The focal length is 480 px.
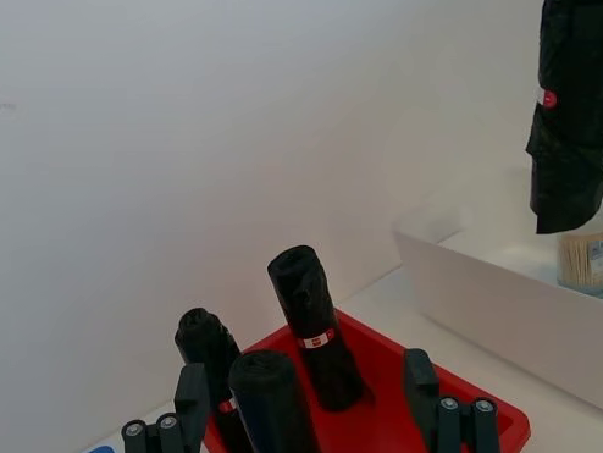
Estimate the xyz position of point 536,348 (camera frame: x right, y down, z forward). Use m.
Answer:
(0.200, 0.104, 0.417)

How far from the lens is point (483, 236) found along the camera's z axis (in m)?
0.621

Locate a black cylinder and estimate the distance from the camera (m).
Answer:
(275,412), 0.281 m

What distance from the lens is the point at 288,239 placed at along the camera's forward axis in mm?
588

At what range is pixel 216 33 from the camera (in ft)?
1.620

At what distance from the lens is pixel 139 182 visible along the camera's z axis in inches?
19.05

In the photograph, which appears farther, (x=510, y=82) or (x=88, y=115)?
(x=510, y=82)

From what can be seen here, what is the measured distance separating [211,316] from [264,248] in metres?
0.209

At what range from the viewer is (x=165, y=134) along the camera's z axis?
0.488m

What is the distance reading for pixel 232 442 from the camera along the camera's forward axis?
0.391 metres

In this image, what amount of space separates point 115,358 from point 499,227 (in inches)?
19.13

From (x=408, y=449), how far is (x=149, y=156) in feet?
1.190

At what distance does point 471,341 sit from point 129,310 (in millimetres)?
357

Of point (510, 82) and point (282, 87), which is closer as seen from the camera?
point (282, 87)

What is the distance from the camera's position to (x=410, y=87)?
2.085ft

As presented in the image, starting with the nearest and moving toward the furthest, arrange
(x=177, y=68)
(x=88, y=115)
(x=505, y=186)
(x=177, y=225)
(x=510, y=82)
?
(x=88, y=115)
(x=177, y=68)
(x=177, y=225)
(x=505, y=186)
(x=510, y=82)

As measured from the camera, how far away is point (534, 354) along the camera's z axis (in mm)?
424

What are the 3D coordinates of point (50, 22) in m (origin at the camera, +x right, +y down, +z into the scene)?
(-0.226, -0.183, 0.418)
